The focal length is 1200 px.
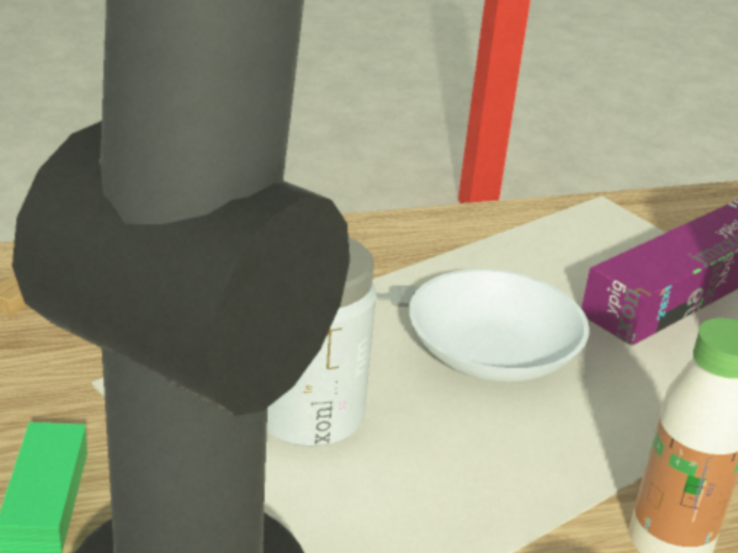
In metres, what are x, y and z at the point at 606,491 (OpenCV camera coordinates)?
(0.127, 0.115, 0.637)

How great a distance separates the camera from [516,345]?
73.9 cm

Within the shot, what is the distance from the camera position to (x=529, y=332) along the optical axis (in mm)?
751

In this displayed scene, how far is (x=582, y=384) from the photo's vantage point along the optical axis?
71.6 centimetres

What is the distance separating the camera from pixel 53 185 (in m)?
0.41

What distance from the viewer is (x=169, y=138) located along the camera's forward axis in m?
0.38

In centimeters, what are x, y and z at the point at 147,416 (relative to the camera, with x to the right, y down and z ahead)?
(-8.0, 5.1, 43.6)

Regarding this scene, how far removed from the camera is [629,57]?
2.85 metres

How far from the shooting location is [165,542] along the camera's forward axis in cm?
46.7

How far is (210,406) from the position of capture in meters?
0.43

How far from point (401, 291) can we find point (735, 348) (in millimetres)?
284

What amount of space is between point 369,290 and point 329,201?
7.87 inches

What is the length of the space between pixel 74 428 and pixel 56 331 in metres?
0.12

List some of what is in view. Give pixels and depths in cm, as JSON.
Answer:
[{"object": "block", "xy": [42, 491], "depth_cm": 58.1}, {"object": "bowl", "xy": [498, 323], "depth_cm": 75.7}, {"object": "bottle", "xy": [699, 447], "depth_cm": 55.5}]
